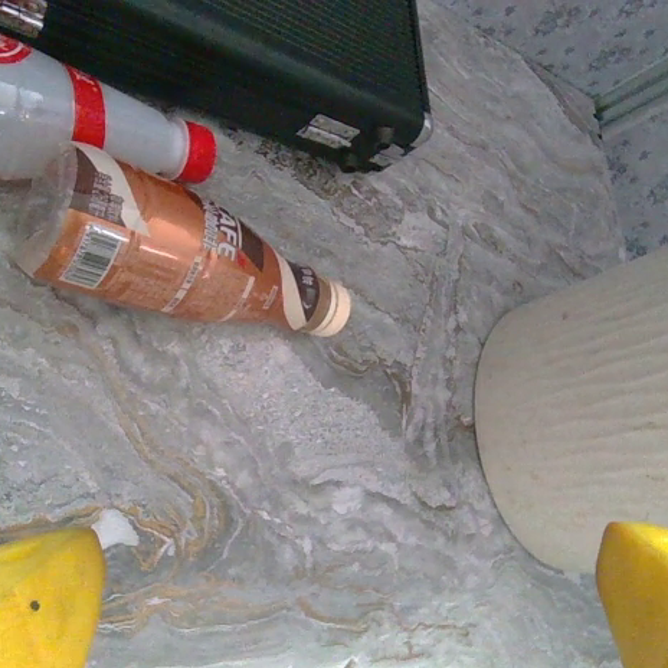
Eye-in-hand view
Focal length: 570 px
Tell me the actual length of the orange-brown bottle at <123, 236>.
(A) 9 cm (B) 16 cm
B

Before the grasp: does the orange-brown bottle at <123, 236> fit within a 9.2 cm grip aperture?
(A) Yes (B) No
A

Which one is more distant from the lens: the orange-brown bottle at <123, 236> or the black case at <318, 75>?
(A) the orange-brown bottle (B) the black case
B

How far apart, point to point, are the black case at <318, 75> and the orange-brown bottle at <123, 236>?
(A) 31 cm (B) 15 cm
B

